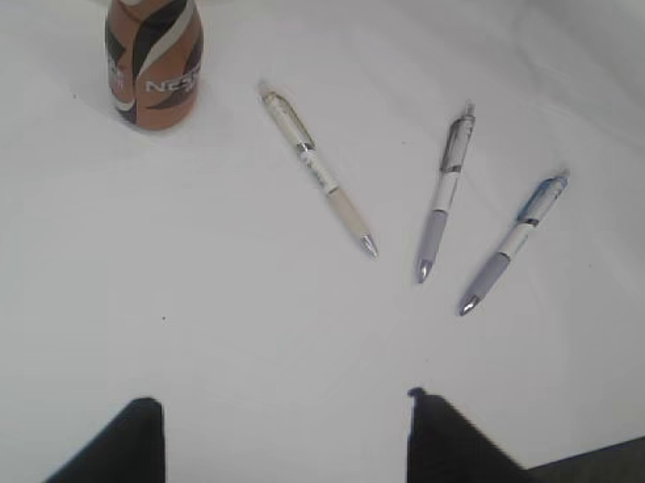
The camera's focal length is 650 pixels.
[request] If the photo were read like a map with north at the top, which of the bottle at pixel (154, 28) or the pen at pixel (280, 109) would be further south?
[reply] The pen
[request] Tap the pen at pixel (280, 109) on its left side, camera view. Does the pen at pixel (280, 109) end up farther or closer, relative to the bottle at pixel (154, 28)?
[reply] Farther
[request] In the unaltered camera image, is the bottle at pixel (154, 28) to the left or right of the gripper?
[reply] Left
